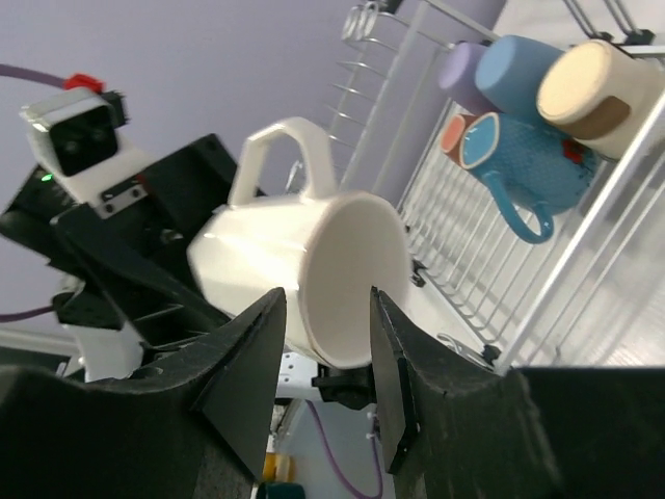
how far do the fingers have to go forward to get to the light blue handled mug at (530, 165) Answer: Approximately 0.204 metres.
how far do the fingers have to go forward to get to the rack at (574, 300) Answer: Approximately 0.140 metres.
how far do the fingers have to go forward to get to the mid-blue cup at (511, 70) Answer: Approximately 0.272 metres.
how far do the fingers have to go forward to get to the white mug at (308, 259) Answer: Approximately 0.019 metres.
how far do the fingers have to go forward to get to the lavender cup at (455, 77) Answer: Approximately 0.337 metres.
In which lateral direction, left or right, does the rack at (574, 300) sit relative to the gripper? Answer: Confirmed: right.
